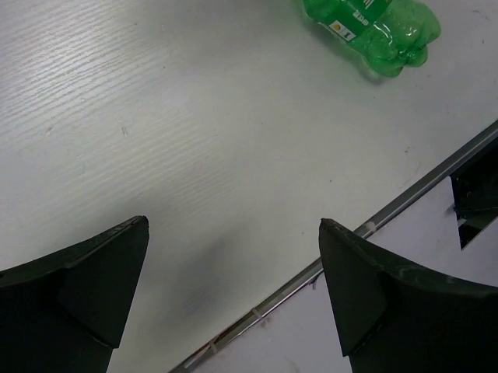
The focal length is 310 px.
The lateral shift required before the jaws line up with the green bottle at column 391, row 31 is 13 centimetres to the right.
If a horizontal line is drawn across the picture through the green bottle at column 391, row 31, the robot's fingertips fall below it.
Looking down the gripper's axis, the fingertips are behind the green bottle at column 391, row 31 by 18 centimetres.
